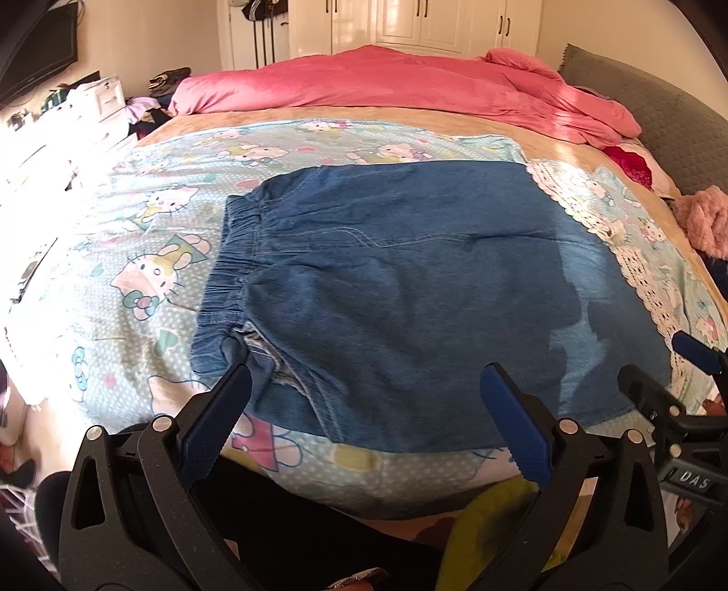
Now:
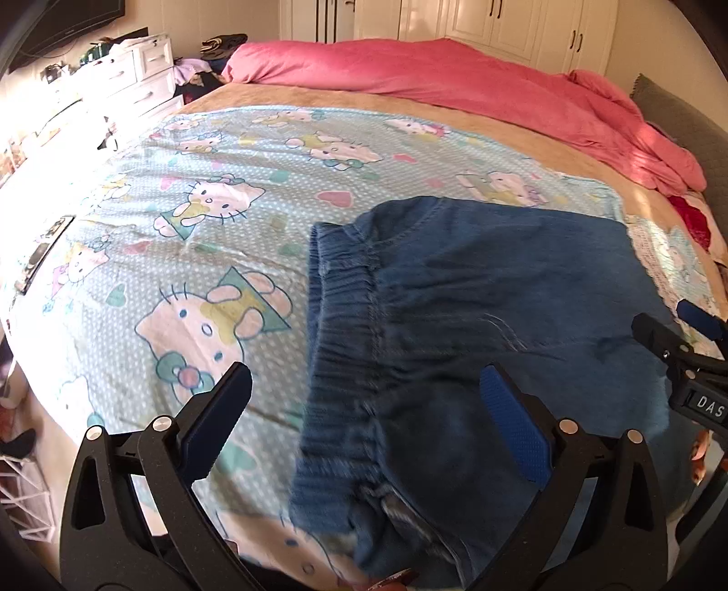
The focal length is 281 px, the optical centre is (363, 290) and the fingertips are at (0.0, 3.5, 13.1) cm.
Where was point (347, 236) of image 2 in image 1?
[247, 200]
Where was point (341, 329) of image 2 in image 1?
[234, 246]
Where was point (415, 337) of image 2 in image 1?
[281, 243]
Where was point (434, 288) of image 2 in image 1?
[300, 216]
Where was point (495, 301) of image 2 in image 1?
[354, 220]
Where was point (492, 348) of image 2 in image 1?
[347, 246]
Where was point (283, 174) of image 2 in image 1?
[212, 176]
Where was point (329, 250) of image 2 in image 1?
[234, 210]
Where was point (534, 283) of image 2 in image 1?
[396, 206]
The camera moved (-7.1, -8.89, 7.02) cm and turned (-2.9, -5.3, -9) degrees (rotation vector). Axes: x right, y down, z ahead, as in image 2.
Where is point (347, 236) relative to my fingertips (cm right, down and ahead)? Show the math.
Same point in image 1: (247, 200)
Lens distortion: too large to triangulate
Depth by eye ~ 21.1 cm
Right of the camera = (x - centre x) * depth / focal length = (347 - 363) * 21.1 / 281 = -1.2 cm
Down from the camera = (y - centre y) * depth / focal length = (236 - 290) * 21.1 / 281 = -4.1 cm
Offset = (right, down, depth) - fingertips = (-1.2, -4.1, 21.1) - (0.0, 3.5, 13.1) = (-1.2, -7.6, 8.0) cm
If I closed now, would that point be between the fingertips? no
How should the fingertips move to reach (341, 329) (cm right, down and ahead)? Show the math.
Same point in image 1: (234, 246)
Lens distortion: too large to triangulate
Depth by eye ~ 16.2 cm
Right of the camera = (x - centre x) * depth / focal length = (341 - 363) * 16.2 / 281 = -1.3 cm
Down from the camera = (y - centre y) * depth / focal length = (329 - 290) * 16.2 / 281 = 2.2 cm
Offset = (right, down, depth) - fingertips = (-1.3, 2.2, 16.2) - (0.0, 3.5, 13.1) = (-1.3, -1.3, 3.1) cm
If I closed now, would that point be between the fingertips? no
